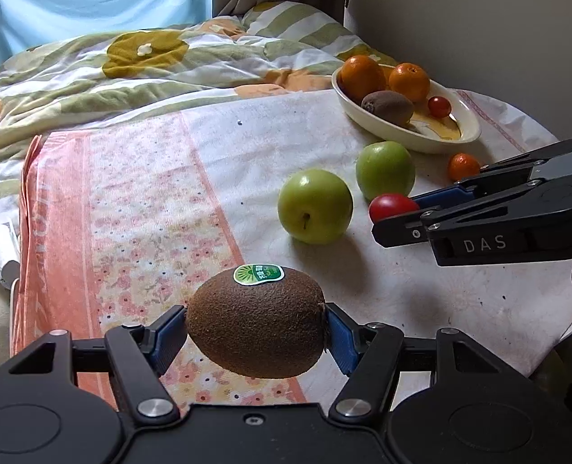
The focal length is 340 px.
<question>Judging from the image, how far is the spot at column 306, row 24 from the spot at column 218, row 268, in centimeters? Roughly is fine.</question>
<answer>112</answer>
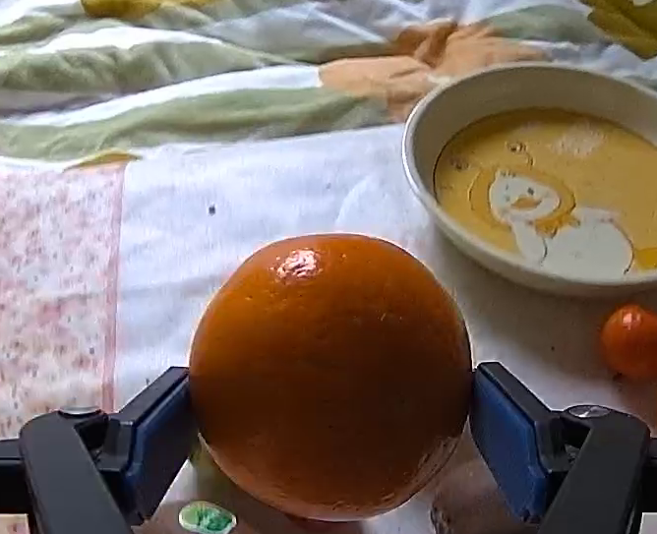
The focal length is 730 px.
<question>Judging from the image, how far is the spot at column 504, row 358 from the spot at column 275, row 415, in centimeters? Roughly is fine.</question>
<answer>24</answer>
